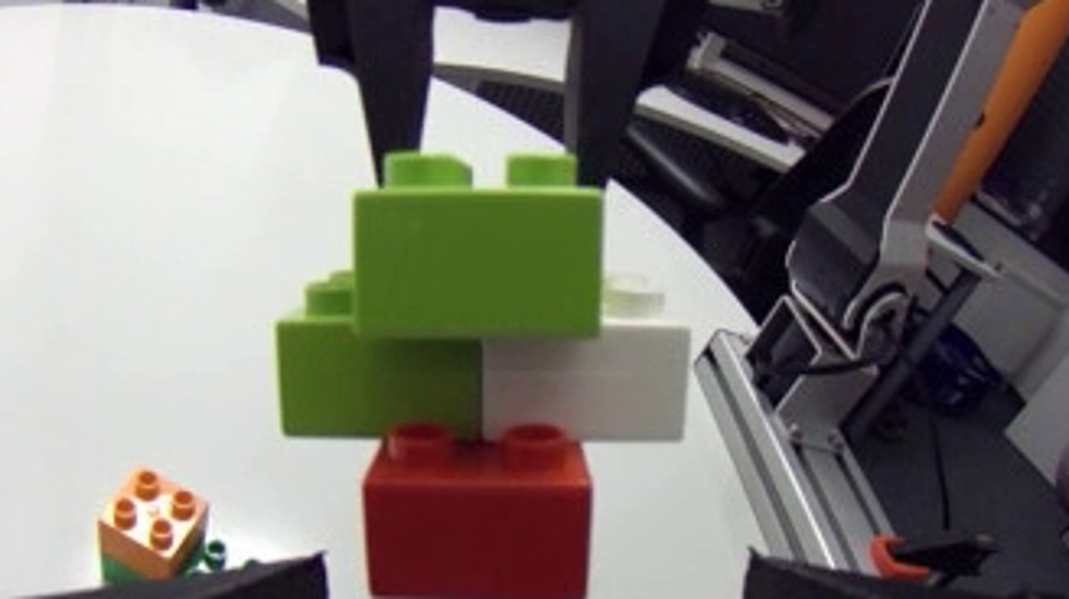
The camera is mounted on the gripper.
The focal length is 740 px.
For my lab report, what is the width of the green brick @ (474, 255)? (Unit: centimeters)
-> 1.9 cm.
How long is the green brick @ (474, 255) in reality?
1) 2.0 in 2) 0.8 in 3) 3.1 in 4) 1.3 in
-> 4)
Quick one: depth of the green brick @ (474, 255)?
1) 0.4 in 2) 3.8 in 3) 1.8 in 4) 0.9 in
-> 2)
